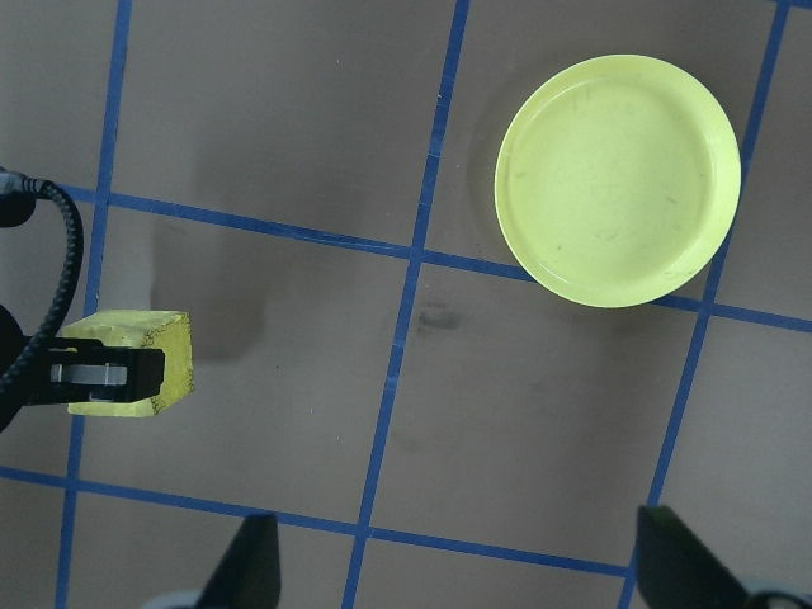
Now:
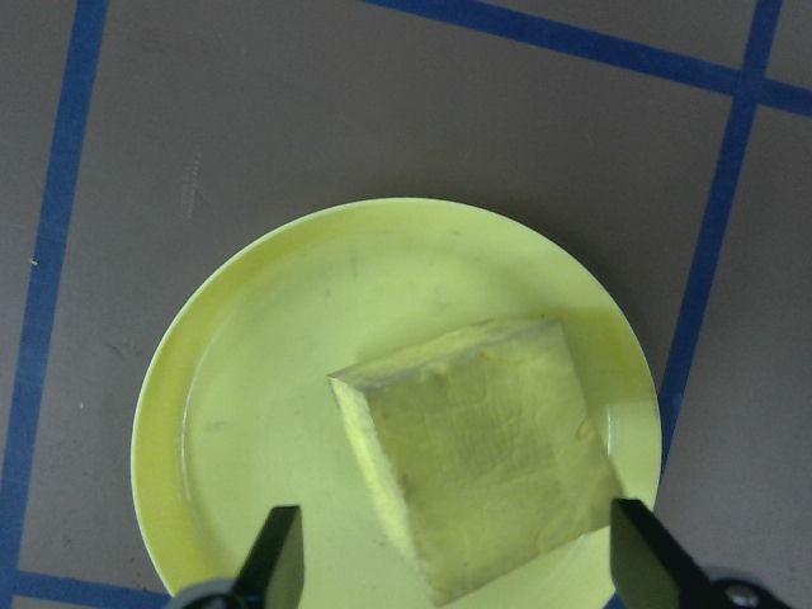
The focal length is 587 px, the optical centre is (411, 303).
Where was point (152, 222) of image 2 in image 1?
[493, 75]
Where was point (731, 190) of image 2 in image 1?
[776, 52]
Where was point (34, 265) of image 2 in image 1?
[438, 98]
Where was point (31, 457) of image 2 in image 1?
[432, 192]
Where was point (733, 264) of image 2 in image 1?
[777, 90]
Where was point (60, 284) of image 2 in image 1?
[449, 107]
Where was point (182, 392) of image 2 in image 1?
[508, 156]
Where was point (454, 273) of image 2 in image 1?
[637, 95]
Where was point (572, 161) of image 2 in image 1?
[695, 39]
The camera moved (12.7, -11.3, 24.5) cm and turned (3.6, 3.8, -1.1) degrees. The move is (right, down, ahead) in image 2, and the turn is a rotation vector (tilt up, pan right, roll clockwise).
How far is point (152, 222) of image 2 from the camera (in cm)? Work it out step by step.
Match in image 1: (493, 75)
Lens distortion: small
With the camera's turn undone = (493, 75) rotated by (-3.6, -3.8, 1.1) degrees = (456, 119)
Parallax in x = 456 - 152 = 304 px
Pixels from centre = 456 - 411 = 45 px
Depth = (focal length × move right - pixels from centre × move ahead) / parallax = (587 × 12.7 - 45 × 24.5) / 304 = (7454.9 - 1102.5) / 304 = 6352.4 / 304 = 20.9 cm
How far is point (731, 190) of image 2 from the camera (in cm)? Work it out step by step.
Match in image 1: (776, 52)
Lens distortion: small
With the camera's turn undone = (776, 52) rotated by (-3.6, -3.8, 1.1) degrees = (720, 109)
Parallax in y = 109 - 190 = -81 px
Pixels from centre = 109 - 303 = -194 px
Depth = (focal length × move down - pixels from centre × move ahead) / parallax = (587 × (-11.3) - (-194) × 24.5) / (-81) = (-6633.1 - (-4753)) / (-81) = -1880.1 / (-81) = 23.2 cm
